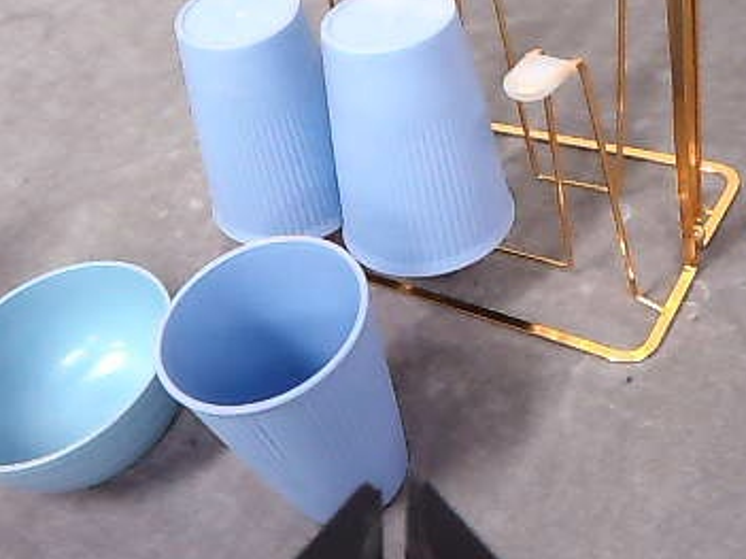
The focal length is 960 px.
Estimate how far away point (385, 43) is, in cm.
37.6
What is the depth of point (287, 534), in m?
0.412
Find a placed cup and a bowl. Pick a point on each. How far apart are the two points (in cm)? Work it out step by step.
Placed cup: pixel (270, 341), depth ≈ 40.1 cm
Bowl: pixel (47, 400), depth ≈ 48.5 cm
Offset in the image plane ≈ 12.8 cm
Depth offset = 48.5 − 40.1 = 8.4 cm
Straight-line distance = √(offset in the image plane² + depth offset²) = √(12.8² + 8.4²) = 15.3 cm
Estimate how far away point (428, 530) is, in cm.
10.6
